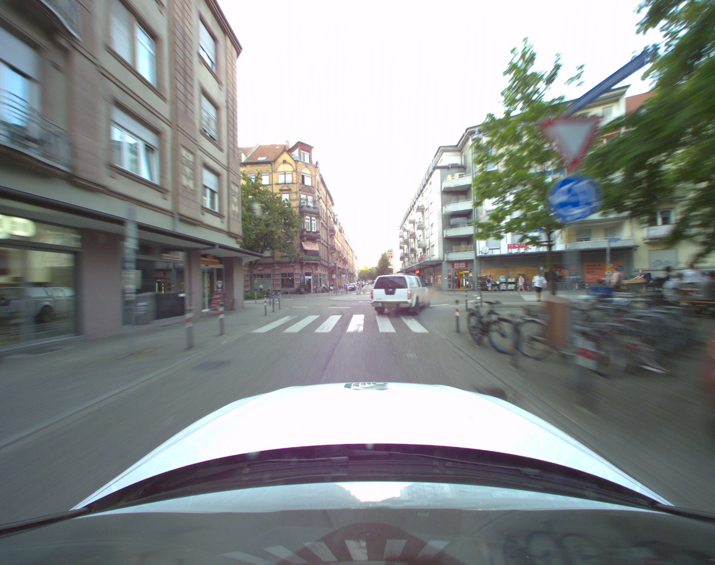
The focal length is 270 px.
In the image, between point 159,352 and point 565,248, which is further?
point 565,248

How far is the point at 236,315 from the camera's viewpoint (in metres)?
12.4

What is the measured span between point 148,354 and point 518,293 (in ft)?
79.4

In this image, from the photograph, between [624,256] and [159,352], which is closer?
[159,352]

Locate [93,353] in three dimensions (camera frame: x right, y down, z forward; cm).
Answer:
(-585, 155, 582)

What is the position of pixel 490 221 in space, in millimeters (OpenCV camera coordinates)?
(4651, -2137, 9758)

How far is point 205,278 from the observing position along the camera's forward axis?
43.6 ft

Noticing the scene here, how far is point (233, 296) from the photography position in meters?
14.8

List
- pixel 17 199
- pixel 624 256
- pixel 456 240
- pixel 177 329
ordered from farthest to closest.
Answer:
pixel 456 240 → pixel 624 256 → pixel 177 329 → pixel 17 199

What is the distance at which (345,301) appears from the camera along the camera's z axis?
19978mm

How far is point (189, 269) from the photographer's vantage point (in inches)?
439

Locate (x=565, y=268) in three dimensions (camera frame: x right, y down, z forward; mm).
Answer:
(19503, -1142, 25659)

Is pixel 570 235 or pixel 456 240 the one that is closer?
pixel 570 235

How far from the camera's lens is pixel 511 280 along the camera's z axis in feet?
88.1

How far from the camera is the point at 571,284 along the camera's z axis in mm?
25493

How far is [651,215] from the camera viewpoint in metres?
6.30

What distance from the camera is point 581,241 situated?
26.3m

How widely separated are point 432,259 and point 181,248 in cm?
2741

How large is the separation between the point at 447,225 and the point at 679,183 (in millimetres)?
26032

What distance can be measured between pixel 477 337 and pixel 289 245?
97.7 ft

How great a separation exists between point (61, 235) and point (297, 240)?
30791 mm

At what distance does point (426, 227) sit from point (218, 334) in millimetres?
34633

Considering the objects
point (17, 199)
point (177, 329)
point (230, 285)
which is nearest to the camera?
point (17, 199)
